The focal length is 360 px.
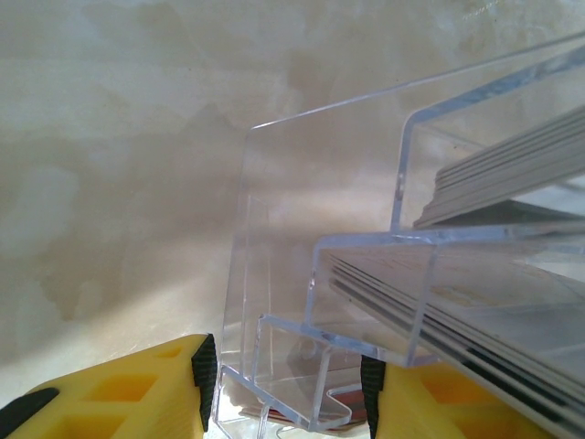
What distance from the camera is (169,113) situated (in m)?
0.11

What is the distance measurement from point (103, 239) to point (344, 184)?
0.09m

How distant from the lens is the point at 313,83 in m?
0.13

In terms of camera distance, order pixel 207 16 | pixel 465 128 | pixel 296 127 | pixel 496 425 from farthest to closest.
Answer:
1. pixel 465 128
2. pixel 296 127
3. pixel 207 16
4. pixel 496 425

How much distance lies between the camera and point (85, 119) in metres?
0.10

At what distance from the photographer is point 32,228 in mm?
91

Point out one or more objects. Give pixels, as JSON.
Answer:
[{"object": "clear stand", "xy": [275, 238]}]

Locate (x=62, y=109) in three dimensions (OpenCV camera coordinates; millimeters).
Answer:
(-58, -29, 92)

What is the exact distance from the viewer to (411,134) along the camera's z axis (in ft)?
0.52

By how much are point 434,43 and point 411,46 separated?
1.5cm

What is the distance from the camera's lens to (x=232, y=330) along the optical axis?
0.12 metres

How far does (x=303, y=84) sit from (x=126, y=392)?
10.8 cm

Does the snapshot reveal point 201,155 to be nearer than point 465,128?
Yes

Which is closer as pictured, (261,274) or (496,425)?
(496,425)

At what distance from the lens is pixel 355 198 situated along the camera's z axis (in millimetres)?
146

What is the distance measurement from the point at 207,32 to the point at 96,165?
0.05 m

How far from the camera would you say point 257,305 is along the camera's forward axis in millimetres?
128

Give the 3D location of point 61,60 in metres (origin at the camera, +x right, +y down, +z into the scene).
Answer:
(-0.058, -0.041, 0.091)
